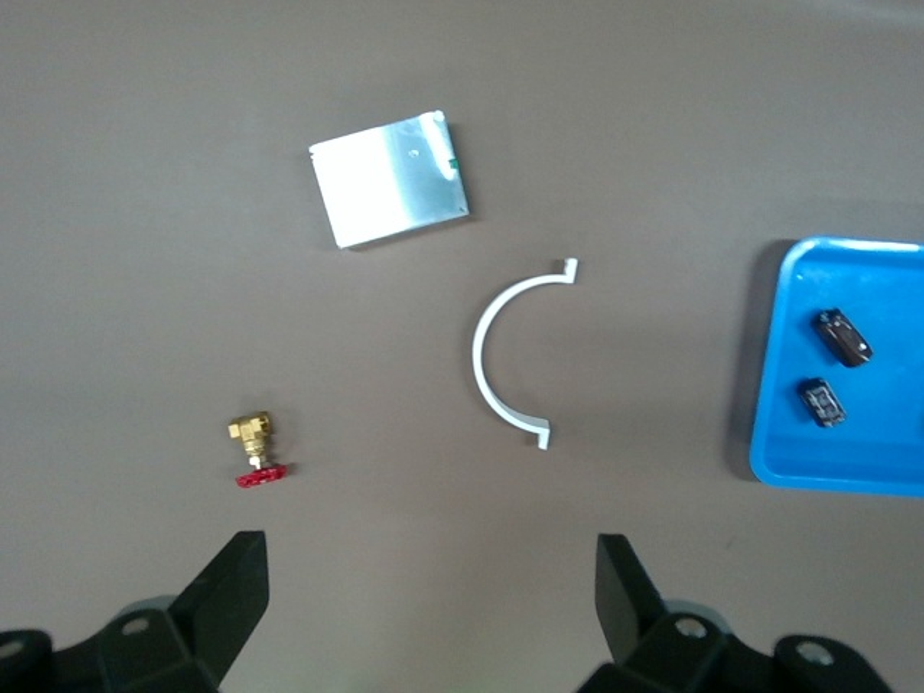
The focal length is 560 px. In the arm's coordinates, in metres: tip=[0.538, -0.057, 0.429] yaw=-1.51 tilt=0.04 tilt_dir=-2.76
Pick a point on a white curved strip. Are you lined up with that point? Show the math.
White curved strip: pixel (534, 425)
Spot straight below the gripper: (452, 360)
Offset right in the image ≈ 0.085 m
Offset up in the image ≈ -0.067 m
Image right, in the arm's axes = (cos(yaw), sin(yaw)) = (cos(-1.51), sin(-1.51)) = (0.061, -0.998)
Image up, in the arm's axes = (-sin(yaw), cos(yaw)) = (0.998, 0.061)
Move = offset right × image right + offset up × image up = 0.085 × (0.061, -0.998) + (-0.067) × (0.998, 0.061) = (-0.062, -0.089) m
Goal = tip + move = (0.538, -0.057) + (-0.062, -0.089) = (0.476, -0.146) m
Distance to move = √((-0.062)² + (-0.089)²) = 0.108 m
Lined up (within 0.02 m)? 0.108 ≥ 0.02, so no
